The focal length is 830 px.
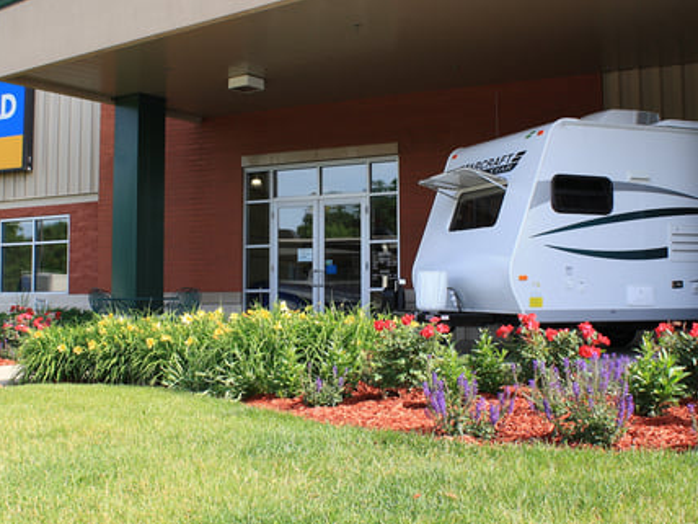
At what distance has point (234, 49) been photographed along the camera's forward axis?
41.1ft

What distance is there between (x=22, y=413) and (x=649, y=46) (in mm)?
10327

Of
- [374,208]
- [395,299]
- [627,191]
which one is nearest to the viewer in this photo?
[627,191]

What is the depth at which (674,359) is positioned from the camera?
21.7 ft

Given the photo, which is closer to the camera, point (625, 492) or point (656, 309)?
point (625, 492)

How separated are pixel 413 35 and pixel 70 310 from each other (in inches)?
342

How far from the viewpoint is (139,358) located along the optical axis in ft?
29.8

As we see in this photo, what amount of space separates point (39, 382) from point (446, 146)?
326 inches

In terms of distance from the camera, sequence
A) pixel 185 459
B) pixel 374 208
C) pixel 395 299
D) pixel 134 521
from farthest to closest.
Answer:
pixel 374 208 > pixel 395 299 > pixel 185 459 > pixel 134 521

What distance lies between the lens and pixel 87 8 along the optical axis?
12344 millimetres

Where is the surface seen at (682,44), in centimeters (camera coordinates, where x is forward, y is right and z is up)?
(1268, 494, 322)

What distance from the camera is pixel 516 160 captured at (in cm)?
1070

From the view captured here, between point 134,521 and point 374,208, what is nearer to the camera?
point 134,521

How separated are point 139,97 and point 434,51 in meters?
5.55

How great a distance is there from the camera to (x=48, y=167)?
20.2m

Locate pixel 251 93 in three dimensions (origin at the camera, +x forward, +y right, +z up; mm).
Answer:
(15217, -1784, 3081)

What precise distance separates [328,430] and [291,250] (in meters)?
10.3

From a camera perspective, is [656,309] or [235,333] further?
[656,309]

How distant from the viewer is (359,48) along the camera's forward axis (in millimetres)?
12664

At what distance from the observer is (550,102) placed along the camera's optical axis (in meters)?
14.3

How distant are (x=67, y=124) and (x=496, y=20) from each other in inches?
483

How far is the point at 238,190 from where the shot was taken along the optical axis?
16.9 meters

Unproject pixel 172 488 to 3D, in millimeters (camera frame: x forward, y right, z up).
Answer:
(4584, -984, -1259)
